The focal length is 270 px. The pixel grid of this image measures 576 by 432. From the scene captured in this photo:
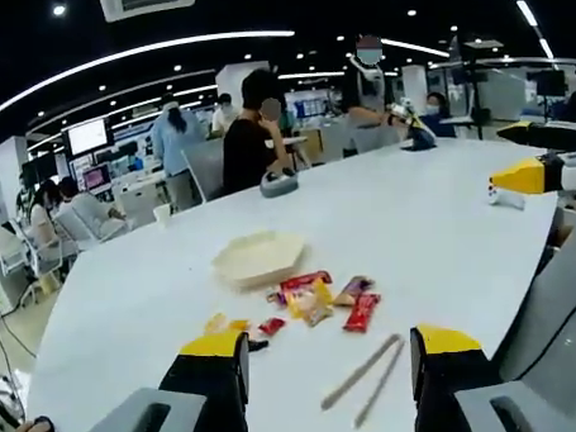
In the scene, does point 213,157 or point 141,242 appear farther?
point 213,157

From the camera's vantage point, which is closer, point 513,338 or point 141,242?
point 513,338

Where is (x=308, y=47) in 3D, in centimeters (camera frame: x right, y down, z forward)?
(32.9, -361.1, 495.2)

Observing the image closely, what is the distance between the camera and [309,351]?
340 millimetres

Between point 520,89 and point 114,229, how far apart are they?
6248mm

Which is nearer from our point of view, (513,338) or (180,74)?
(513,338)

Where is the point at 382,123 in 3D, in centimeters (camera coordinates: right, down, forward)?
(62.6, -62.3, 164.4)

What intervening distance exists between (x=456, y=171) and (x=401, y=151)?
57.0 cm

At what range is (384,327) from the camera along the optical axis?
34.5cm

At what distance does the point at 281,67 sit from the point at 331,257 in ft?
19.129

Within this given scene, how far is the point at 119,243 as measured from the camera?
0.937 m

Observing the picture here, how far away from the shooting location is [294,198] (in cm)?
100.7

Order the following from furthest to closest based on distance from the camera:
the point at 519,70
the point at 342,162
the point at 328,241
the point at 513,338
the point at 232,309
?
the point at 519,70
the point at 342,162
the point at 328,241
the point at 232,309
the point at 513,338

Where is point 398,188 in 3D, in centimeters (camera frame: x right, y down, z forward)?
(38.6, -9.8, 88.6)

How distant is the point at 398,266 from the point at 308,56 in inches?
232.69

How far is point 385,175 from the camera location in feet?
3.482

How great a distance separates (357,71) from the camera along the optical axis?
1.542 metres

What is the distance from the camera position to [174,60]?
4.343m

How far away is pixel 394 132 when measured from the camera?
1.760 metres

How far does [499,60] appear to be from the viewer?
3288 millimetres

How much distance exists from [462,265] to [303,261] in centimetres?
32.8

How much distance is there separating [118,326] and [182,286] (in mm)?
183

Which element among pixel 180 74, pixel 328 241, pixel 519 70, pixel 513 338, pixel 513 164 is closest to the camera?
pixel 513 338
